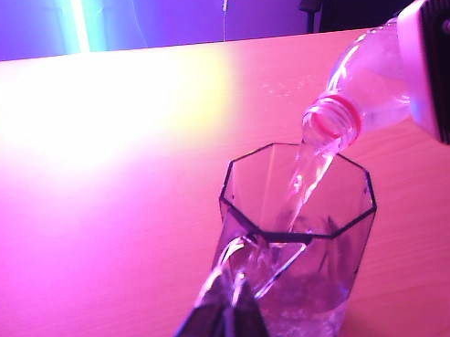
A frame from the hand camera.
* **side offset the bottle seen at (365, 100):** 0.062m right
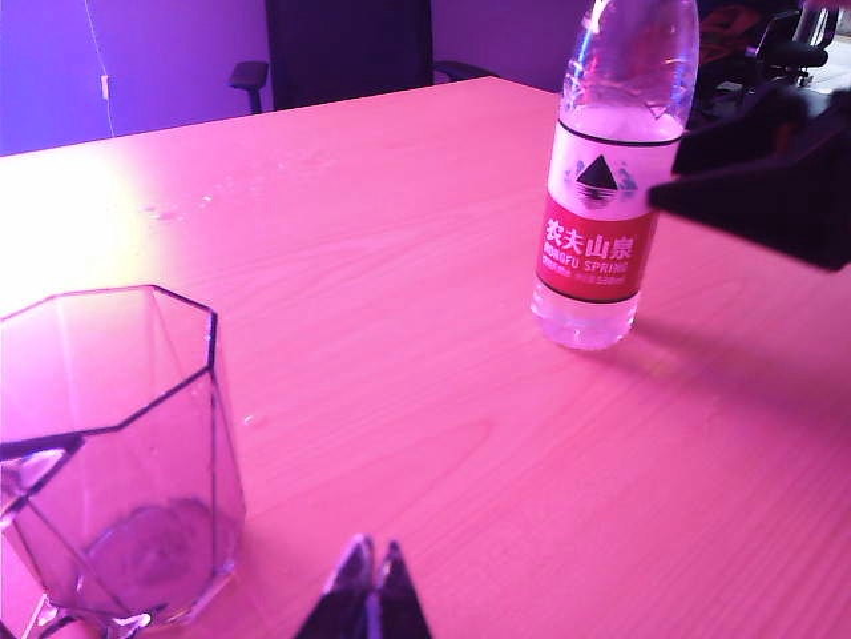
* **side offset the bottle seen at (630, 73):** 0.093m right
